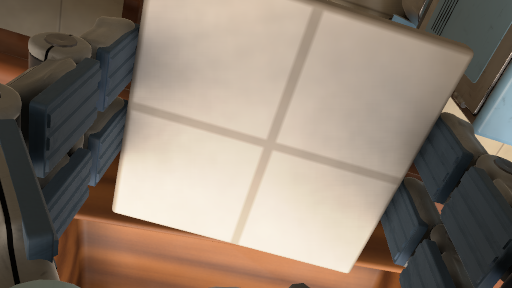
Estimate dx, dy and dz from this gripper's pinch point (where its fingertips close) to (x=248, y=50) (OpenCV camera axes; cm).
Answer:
(-0.7, -2.8, -1.4)

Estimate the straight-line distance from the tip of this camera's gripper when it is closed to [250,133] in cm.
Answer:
0.8

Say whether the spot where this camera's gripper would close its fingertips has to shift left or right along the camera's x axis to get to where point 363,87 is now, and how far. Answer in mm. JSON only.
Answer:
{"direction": "right", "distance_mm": 29}

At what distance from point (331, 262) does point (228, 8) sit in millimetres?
108

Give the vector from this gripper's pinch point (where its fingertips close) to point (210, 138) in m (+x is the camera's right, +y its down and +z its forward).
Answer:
(-0.021, -0.001, 0.003)

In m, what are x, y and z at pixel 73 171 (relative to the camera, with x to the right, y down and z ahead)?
(-0.048, 0.007, 0.117)

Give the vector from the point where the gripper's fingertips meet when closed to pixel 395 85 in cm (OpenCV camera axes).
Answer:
(3.9, -1.8, -1.1)

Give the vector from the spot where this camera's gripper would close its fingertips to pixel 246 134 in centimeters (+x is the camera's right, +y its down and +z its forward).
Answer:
(-0.8, -0.2, 0.1)

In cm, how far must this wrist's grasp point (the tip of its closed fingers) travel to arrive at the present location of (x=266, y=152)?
0.6

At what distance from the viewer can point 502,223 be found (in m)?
0.103

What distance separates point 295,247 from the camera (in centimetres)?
17.6

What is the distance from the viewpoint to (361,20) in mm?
129

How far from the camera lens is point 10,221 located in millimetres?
63

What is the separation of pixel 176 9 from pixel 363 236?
0.352ft

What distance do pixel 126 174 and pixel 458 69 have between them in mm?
118

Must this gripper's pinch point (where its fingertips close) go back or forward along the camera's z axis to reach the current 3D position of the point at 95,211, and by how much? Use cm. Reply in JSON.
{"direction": "forward", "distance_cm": 12.4}

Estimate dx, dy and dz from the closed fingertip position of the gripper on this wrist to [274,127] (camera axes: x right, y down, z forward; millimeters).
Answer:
(1, -5, -1)

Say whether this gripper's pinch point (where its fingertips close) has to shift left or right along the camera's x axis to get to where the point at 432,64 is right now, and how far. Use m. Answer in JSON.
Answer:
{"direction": "right", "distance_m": 0.049}

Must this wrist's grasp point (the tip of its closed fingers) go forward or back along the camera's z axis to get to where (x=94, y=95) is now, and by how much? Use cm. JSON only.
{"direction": "back", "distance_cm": 3.6}

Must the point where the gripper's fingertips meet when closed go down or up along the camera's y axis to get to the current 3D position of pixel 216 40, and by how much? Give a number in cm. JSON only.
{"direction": "up", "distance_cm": 3.1}
